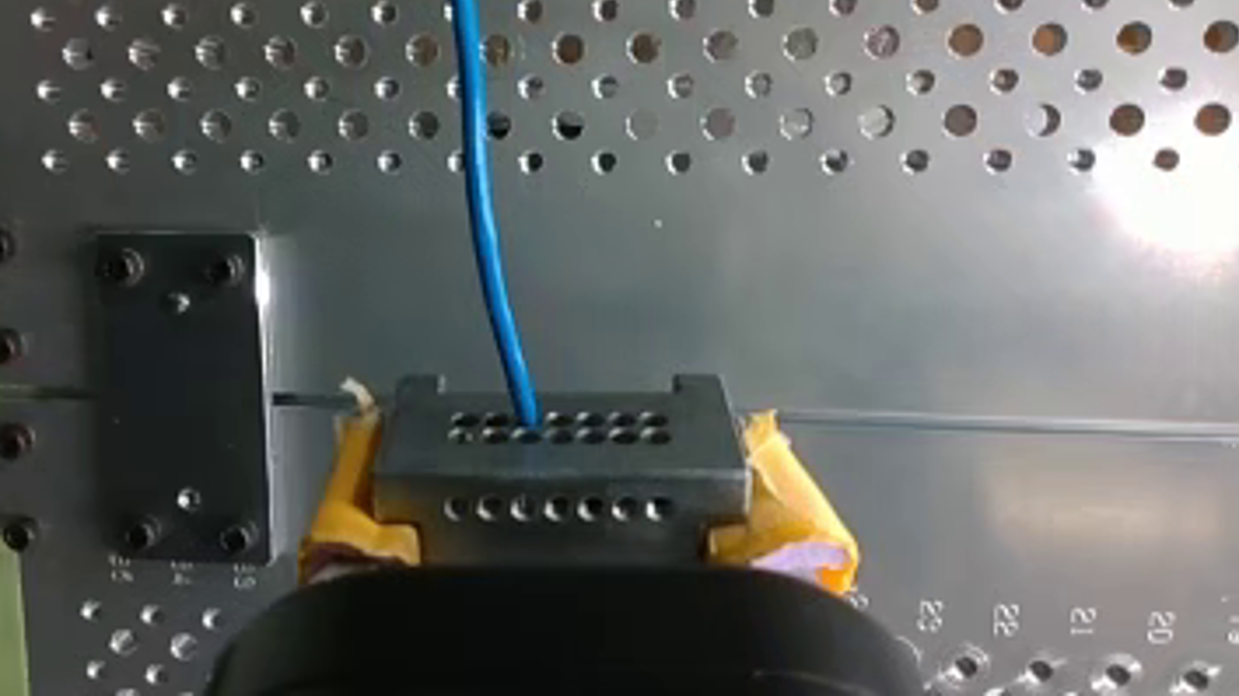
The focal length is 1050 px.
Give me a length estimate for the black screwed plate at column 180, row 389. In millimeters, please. around 98 mm
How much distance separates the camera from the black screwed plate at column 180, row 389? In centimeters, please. around 30.9 cm
